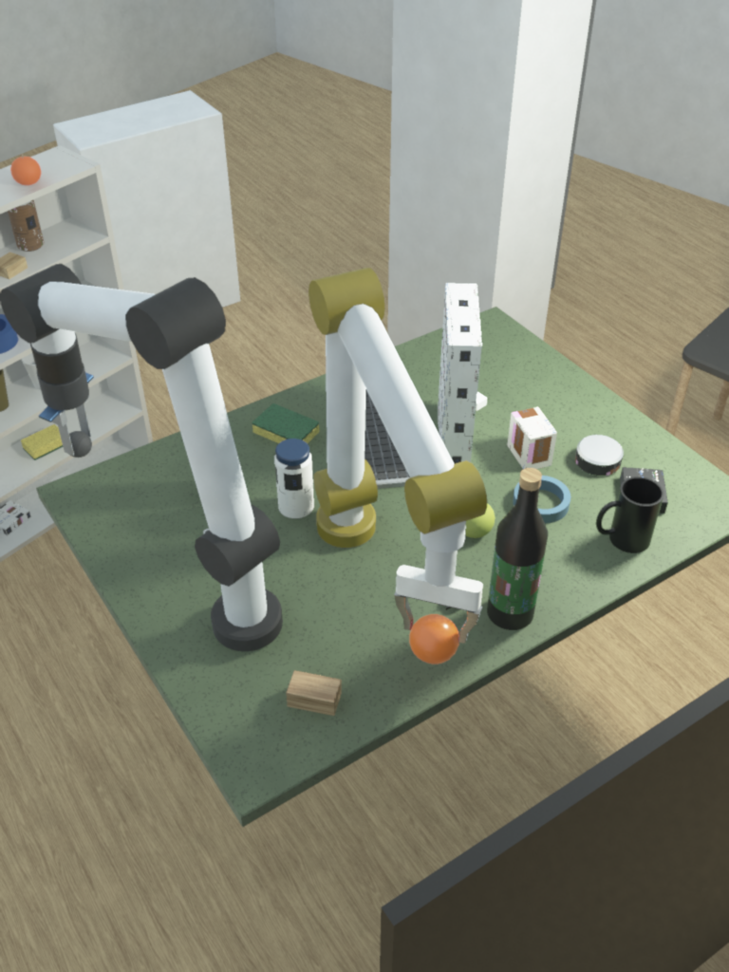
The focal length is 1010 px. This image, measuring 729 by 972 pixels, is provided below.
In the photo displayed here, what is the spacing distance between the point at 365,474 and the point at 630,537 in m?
0.460

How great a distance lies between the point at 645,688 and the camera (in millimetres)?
2468

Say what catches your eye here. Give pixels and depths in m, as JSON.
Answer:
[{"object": "mug", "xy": [633, 516], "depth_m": 1.671}, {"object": "box", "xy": [532, 439], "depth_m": 1.824}]

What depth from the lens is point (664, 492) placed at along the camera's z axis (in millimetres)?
1797

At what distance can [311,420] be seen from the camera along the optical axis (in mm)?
1948

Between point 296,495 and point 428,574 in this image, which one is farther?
point 296,495

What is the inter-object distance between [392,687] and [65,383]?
0.685m

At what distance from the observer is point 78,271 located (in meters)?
2.720

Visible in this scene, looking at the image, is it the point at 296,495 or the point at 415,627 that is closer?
the point at 415,627

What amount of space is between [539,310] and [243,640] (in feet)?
5.203

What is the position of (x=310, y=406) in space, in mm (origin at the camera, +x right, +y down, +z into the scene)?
(-107, -159, 2020)

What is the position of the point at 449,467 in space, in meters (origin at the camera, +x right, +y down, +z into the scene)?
(0.113, -0.025, 1.343)

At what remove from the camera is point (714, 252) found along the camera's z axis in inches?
156.42

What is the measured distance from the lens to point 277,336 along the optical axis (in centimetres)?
355.7

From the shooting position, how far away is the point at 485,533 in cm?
173.0

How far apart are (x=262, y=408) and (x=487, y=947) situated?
3.885 ft

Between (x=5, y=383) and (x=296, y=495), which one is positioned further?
(x=5, y=383)

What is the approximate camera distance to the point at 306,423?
1.940m
